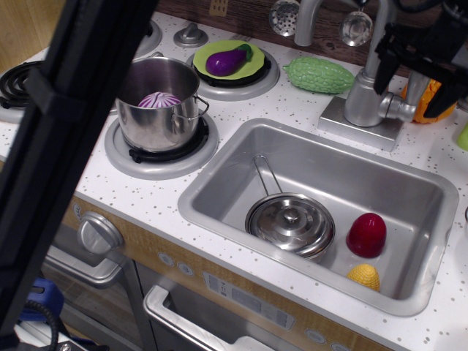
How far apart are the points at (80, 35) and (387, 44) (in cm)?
35.4
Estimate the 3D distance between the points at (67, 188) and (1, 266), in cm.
3.9
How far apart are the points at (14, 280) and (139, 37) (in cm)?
10.9
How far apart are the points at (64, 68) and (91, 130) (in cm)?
2.5
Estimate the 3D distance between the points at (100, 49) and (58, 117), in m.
0.027
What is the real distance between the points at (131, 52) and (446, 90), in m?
0.352
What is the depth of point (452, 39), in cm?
38.3
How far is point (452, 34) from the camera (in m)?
0.381
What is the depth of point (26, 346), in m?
0.268
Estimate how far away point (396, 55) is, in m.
0.421
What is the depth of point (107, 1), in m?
0.141
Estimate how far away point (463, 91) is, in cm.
41.1
